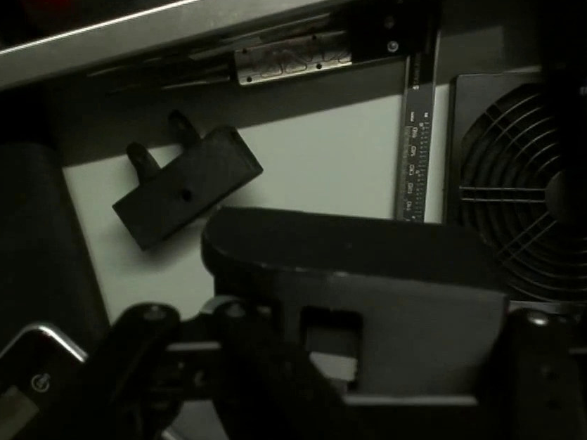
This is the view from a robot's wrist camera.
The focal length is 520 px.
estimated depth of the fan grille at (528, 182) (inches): 11
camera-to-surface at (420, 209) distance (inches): 12
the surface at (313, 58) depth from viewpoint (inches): 11
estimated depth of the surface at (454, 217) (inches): 11
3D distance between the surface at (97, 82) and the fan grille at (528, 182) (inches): 10
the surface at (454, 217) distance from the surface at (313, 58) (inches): 5
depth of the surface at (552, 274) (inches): 11
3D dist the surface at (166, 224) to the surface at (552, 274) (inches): 8
